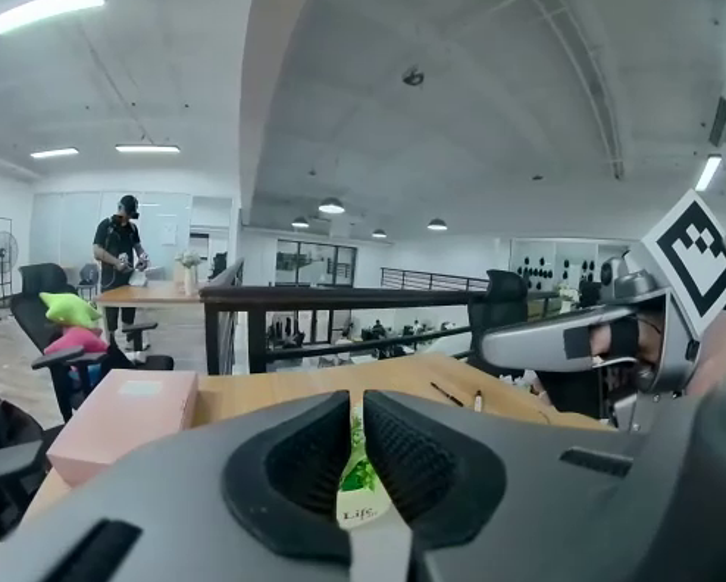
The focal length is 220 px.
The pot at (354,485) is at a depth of 22 centimeters.
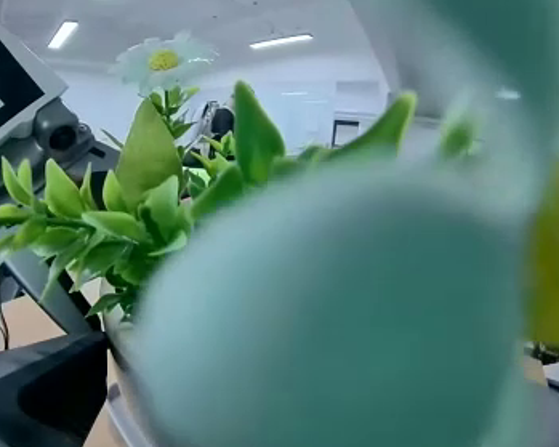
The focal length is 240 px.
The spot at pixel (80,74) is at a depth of 351 centimeters.
